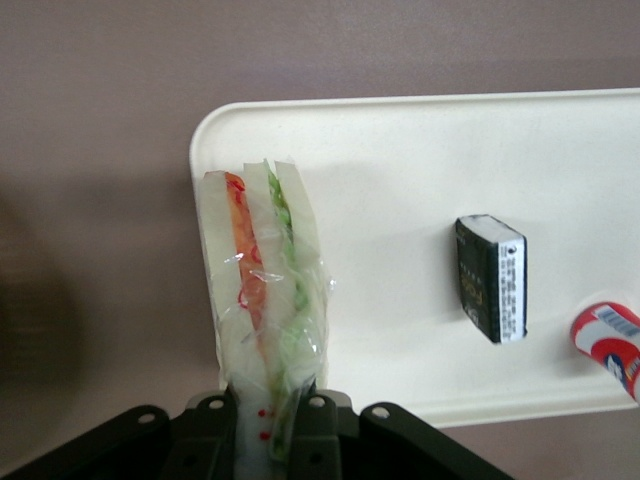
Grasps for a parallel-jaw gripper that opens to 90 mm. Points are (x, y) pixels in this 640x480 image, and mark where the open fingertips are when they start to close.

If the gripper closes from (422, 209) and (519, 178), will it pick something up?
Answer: No

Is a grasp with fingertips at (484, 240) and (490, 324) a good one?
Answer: No

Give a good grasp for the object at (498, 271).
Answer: [[438, 309], [537, 239]]

